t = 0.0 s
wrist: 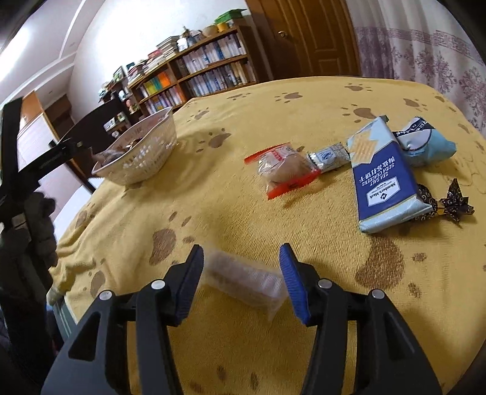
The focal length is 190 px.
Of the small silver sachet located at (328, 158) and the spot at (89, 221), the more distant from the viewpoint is the spot at (89, 221).
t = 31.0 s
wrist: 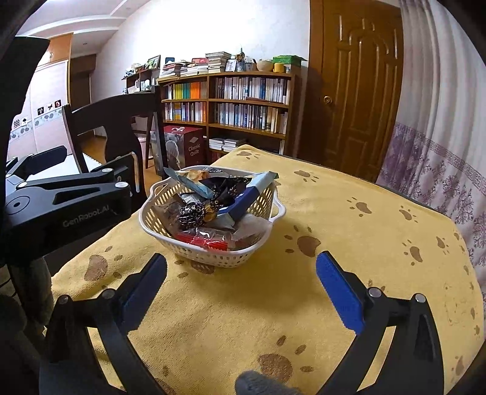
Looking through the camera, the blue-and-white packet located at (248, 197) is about 22.3 cm away.
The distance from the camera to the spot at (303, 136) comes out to 156.8 cm.
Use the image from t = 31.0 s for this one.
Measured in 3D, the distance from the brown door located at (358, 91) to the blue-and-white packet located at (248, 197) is 158.5 cm.
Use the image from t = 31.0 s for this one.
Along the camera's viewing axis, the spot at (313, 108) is 139.7 cm out.
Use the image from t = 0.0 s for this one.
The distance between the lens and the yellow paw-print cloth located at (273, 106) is 33.0 cm.
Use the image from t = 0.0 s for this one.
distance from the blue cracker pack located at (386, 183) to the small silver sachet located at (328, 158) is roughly 6.8 cm
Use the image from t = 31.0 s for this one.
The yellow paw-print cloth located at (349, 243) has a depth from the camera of 27.8 cm.
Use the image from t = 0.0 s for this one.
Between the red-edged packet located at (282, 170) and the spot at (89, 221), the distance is 35.5 cm.
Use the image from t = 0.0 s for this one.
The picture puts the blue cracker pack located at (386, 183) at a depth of 11.1 cm.
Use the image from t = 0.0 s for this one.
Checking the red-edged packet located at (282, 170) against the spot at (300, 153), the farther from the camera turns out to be the spot at (300, 153).
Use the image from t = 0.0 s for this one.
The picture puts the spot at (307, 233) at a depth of 14.2 cm.
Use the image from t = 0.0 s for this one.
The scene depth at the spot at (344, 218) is 13.8 cm.
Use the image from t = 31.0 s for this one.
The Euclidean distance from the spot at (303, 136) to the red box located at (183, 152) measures 113.4 cm.
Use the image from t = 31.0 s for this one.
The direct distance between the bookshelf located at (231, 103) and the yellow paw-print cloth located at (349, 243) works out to 166.2 cm.
